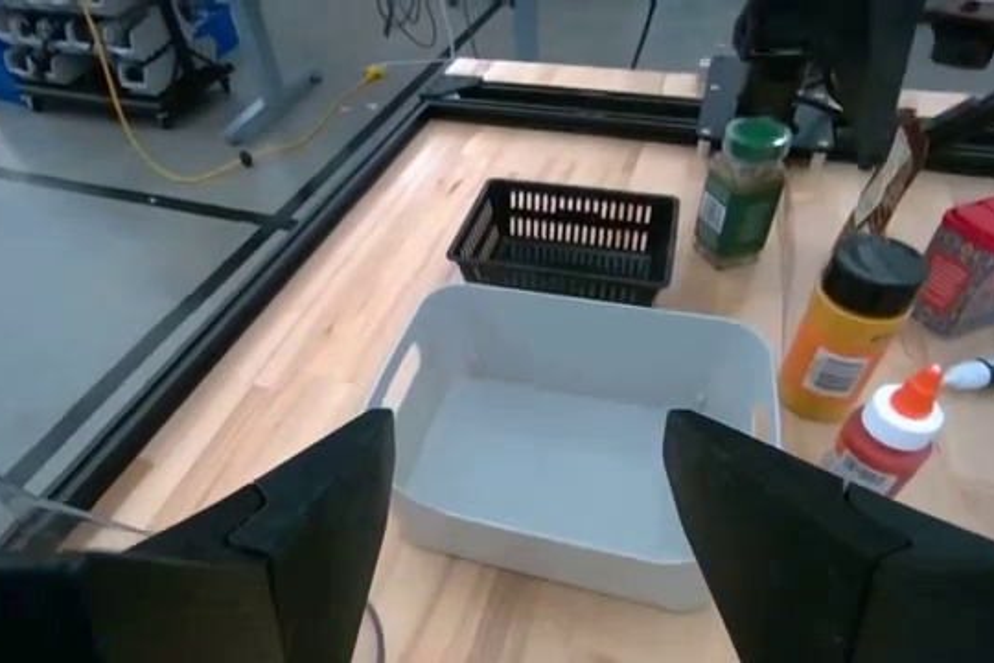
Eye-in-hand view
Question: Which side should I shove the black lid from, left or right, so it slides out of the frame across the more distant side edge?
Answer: right

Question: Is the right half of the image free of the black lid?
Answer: no

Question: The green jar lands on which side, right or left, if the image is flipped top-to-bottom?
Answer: right

